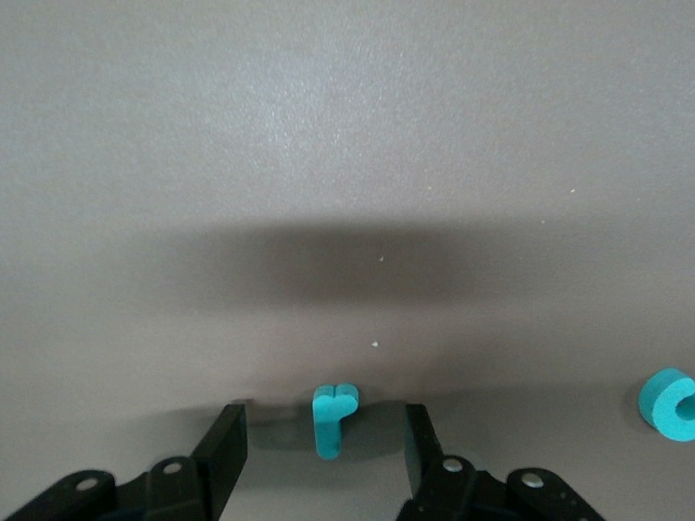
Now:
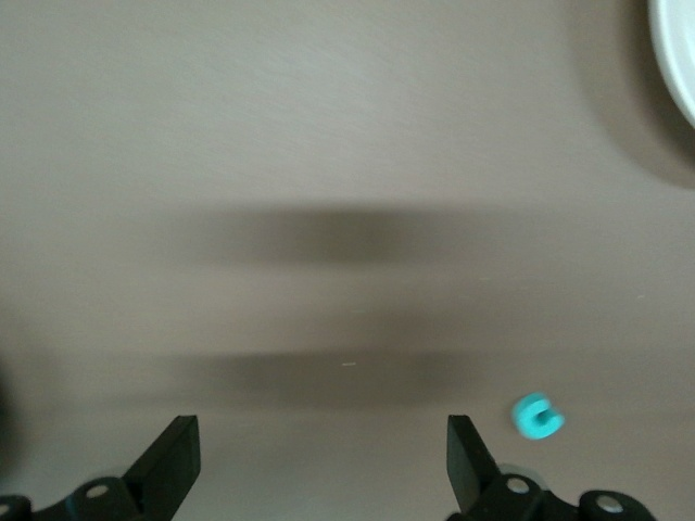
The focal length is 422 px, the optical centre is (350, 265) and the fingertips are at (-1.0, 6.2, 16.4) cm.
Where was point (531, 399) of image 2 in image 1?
[661, 380]
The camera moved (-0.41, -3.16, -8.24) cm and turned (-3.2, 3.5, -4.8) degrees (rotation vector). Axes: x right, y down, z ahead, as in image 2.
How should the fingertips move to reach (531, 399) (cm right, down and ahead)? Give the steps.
Match in image 1: (661, 380)
Lens distortion: small
Corrected for the turn = (661, 380) rotated by (3.2, -3.5, 4.8) degrees = (610, 374)
Disparity in x = 610 − 531 = 79 px
Pixels from centre = 610 − 350 = 260 px
Depth = (focal length × move right − pixels from centre × move ahead) / disparity = (422 × (-0.41) − 260 × (-8.24)) / 79 = (-173.02 − (-2142.4)) / 79 = 1969.38 / 79 = 24.9 cm
Right of the camera = (x − centre x) × depth / focal length = (531 − 350) × 24.9 / 422 = 10.7 cm
Down from the camera = (y − centre y) × depth / focal length = (399 − 265) × 24.9 / 422 = 7.9 cm
From the fingertips = (right, down, depth) − fingertips = (10.7, 7.9, 24.9) − (-1.0, 6.2, 16.4) = (11.7, 1.7, 8.5) cm
Between the fingers? no
